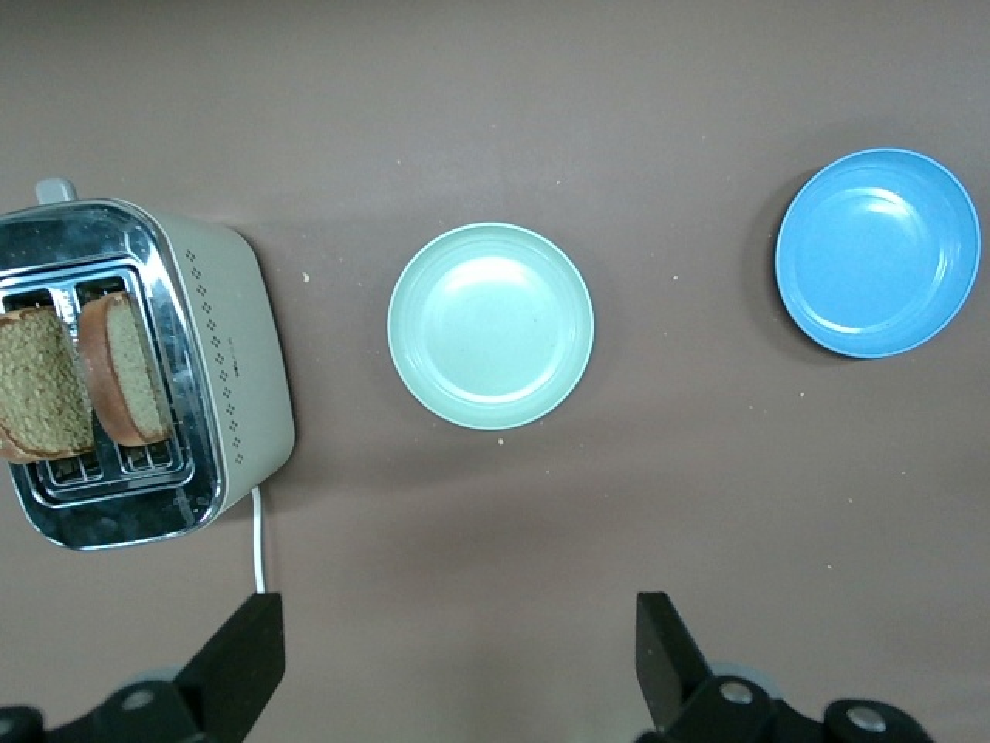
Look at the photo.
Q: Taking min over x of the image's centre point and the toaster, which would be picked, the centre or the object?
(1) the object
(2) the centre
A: 1
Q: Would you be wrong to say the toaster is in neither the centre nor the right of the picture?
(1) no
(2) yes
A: 1
